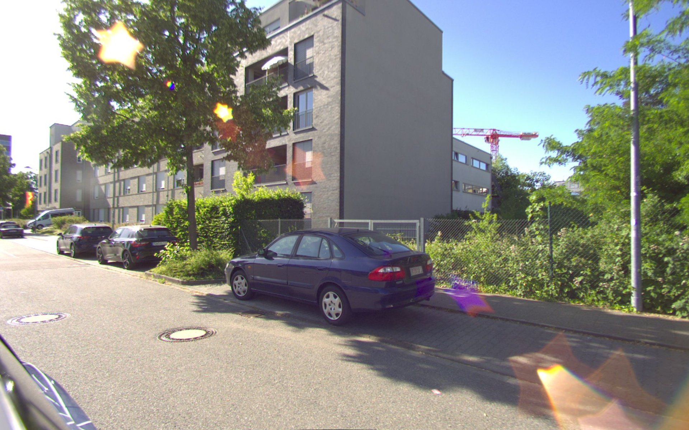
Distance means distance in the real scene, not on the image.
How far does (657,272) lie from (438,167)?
22.0 m

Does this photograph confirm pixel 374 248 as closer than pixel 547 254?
Yes

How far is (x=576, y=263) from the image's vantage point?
266 inches

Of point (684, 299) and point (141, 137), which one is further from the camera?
point (141, 137)

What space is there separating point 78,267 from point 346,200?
38.8 ft

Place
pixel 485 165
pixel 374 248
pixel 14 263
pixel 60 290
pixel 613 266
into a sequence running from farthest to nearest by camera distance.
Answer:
pixel 485 165, pixel 14 263, pixel 60 290, pixel 613 266, pixel 374 248

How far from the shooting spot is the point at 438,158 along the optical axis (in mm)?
27342

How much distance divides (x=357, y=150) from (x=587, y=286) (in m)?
14.6

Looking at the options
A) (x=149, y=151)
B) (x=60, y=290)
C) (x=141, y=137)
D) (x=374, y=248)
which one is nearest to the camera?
(x=374, y=248)

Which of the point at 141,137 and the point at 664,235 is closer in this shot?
the point at 664,235

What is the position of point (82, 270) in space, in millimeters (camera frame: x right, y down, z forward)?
(-8463, 1807, 11818)

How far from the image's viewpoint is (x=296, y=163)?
20.9 m

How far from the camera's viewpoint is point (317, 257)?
20.6 feet

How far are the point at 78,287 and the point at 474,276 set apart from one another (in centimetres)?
931

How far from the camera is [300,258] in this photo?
237 inches

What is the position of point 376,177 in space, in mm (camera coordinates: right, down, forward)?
(2225, -2074, 21158)

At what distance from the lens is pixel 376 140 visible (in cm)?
2117

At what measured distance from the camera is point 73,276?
33.3 feet

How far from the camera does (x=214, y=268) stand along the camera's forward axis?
970 cm

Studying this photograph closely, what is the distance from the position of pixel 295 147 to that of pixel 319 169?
2650 mm

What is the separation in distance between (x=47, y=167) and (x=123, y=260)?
202ft

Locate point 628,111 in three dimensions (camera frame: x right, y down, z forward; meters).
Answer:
(4.93, -1.68, 6.09)

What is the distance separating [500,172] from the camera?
48.2 m
